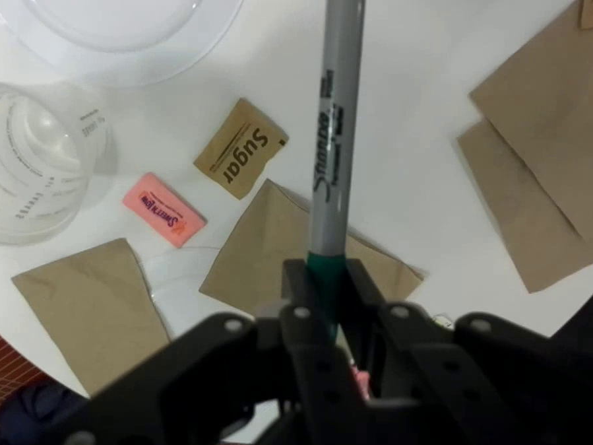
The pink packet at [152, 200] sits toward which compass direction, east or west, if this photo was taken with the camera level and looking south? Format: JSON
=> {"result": "east"}
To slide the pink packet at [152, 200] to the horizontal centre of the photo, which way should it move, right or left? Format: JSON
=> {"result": "right"}
